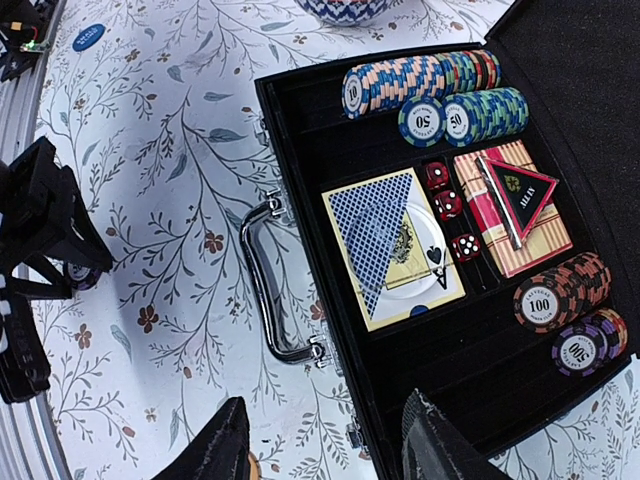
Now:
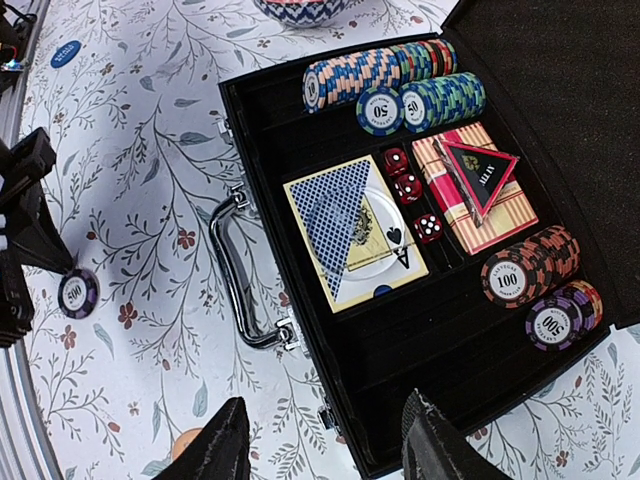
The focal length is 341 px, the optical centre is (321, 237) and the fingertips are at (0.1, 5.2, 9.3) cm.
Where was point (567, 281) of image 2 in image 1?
[596, 309]
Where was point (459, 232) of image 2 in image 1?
[496, 254]
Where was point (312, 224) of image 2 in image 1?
[351, 238]
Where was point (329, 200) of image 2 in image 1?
[370, 214]
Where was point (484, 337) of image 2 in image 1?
[512, 360]
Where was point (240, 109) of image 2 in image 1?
[279, 110]
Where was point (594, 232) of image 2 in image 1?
[624, 261]
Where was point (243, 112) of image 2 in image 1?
[282, 113]
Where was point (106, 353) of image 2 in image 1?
[123, 356]
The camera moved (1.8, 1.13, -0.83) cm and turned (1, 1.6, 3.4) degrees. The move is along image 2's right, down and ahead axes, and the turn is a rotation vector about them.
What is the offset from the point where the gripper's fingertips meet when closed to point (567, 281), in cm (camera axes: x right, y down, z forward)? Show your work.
In image 1: (596, 309)
Lens distortion: too large to triangulate
Depth ≈ 19.7 cm
Right of the camera ≈ 17.4 cm
Down from the camera ≈ 3.1 cm
From the fingertips = (right, down, depth) − fingertips = (17.4, 3.1, 19.7) − (0.1, 5.2, 9.3) = (17.3, -2.1, 10.4) cm
Between the fingers? no
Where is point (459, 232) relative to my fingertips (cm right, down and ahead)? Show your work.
In image 1: (496, 254)
Lens distortion: too large to triangulate
Depth ≈ 21.4 cm
Right of the camera ≈ 9.1 cm
Down from the camera ≈ -0.4 cm
From the fingertips = (right, down, depth) − fingertips = (9.1, -0.4, 21.4) − (0.1, 5.2, 9.3) = (9.0, -5.6, 12.1) cm
Between the fingers? no
